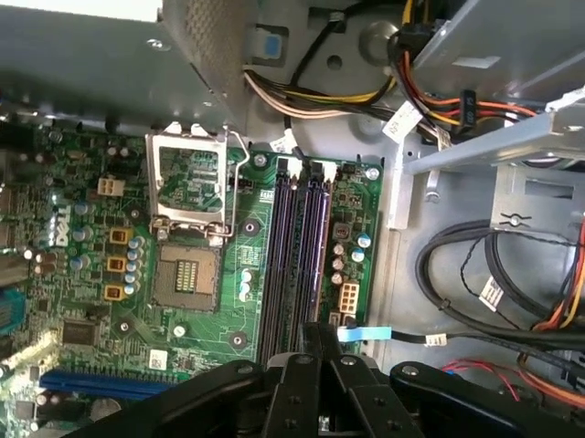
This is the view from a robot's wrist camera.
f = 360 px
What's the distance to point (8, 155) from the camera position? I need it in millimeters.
Point (8, 155) sits about 204 millimeters away.
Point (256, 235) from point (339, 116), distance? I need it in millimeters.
The distance is about 97 millimeters.
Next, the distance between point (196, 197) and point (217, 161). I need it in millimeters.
27 millimeters
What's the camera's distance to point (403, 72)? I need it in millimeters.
Roughly 187 millimeters.
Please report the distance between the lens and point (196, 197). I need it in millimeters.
232 millimeters, roughly.
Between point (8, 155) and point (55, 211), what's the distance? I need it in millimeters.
approx 43 millimeters
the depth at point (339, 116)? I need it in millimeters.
Approximately 240 millimeters.
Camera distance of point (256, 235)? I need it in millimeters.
About 233 millimeters from the camera.
